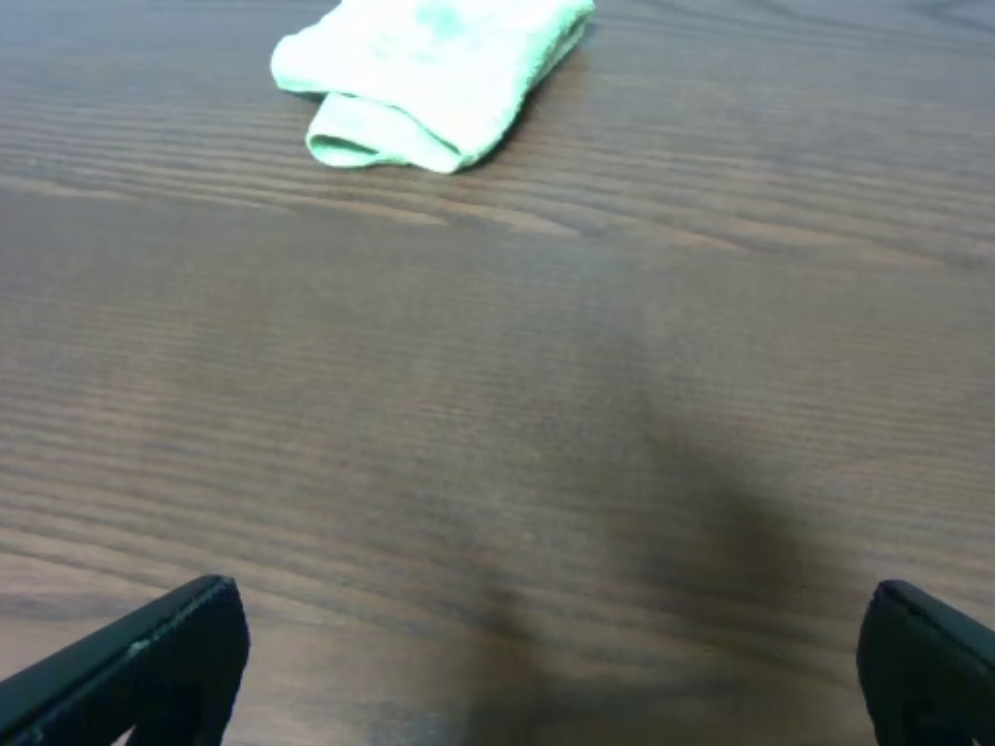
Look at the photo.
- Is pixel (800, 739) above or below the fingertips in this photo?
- below
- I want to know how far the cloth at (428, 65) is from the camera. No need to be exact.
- 13 inches
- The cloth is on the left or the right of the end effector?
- left
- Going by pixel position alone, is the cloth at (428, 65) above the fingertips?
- yes
